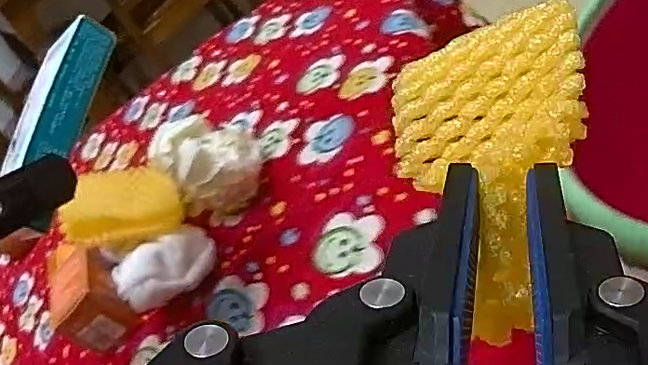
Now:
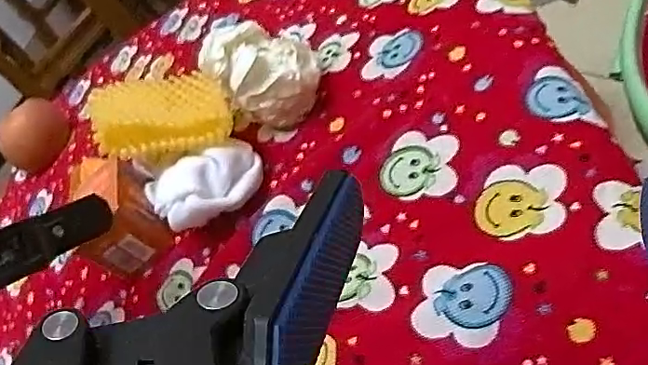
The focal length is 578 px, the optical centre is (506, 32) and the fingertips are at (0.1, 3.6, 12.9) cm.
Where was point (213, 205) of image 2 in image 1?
[171, 287]
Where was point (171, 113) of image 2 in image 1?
[129, 204]
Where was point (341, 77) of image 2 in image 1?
[281, 163]
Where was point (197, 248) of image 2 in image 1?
[162, 325]
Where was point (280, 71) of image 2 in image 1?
[222, 162]
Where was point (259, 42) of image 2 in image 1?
[202, 135]
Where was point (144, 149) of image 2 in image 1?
[106, 238]
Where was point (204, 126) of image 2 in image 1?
[157, 215]
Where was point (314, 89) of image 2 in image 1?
[256, 176]
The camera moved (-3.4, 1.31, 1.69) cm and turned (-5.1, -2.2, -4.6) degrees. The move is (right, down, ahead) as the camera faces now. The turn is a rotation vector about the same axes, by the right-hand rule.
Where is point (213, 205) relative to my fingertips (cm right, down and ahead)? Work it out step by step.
Match in image 1: (171, 287)
Lens distortion: too large to triangulate
Depth ≈ 24.0 cm
Right of the camera ≈ -13.9 cm
Down from the camera ≈ 8.2 cm
From the fingertips = (right, down, depth) - fingertips = (-13.9, 8.2, 24.0) - (0.1, 3.6, 12.9) = (-14.0, 4.6, 11.1) cm
Is that point where the fingertips would close? no
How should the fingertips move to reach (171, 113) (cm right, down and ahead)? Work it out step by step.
Match in image 1: (129, 204)
Lens distortion: too large to triangulate
Depth ≈ 26.3 cm
Right of the camera ≈ -17.5 cm
Down from the camera ≈ 4.2 cm
From the fingertips = (right, down, depth) - fingertips = (-17.5, 4.2, 26.3) - (0.1, 3.6, 12.9) = (-17.6, 0.6, 13.4) cm
Is that point where the fingertips would close? no
